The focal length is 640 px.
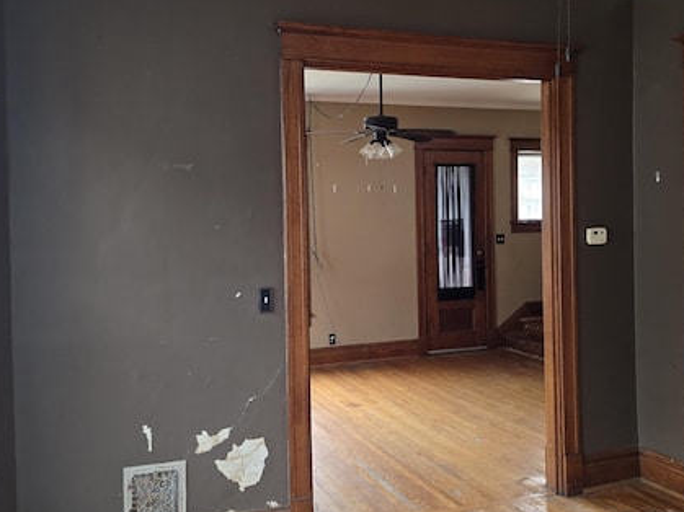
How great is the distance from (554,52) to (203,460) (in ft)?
9.18

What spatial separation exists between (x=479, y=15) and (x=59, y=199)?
2.29 m

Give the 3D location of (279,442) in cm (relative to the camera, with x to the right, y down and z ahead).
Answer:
(-29, 87, 301)

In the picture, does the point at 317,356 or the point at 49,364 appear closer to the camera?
the point at 49,364

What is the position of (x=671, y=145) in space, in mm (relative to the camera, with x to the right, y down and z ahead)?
(1791, -599, 3525)

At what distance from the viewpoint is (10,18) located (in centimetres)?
259

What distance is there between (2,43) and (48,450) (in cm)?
169

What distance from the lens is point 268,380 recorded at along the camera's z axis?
3.00 m

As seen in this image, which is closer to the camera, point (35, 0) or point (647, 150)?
point (35, 0)

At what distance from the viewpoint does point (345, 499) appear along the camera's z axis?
3.54 meters

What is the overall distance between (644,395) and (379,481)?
161cm

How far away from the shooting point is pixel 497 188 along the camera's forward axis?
795 centimetres

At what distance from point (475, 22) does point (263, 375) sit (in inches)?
83.8

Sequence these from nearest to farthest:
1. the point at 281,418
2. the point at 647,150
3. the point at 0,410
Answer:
1. the point at 0,410
2. the point at 281,418
3. the point at 647,150

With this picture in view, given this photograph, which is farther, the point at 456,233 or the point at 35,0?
the point at 456,233

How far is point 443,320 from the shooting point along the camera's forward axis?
7695 mm

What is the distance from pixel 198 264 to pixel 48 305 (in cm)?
64

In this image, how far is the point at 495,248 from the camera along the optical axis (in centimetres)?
796

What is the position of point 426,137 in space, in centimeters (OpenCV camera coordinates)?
(73, -102, 552)

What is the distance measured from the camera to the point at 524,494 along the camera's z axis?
3593mm

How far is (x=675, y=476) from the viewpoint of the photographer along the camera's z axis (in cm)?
354

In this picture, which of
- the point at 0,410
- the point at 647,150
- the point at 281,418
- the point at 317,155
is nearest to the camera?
the point at 0,410

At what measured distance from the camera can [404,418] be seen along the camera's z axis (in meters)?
5.15
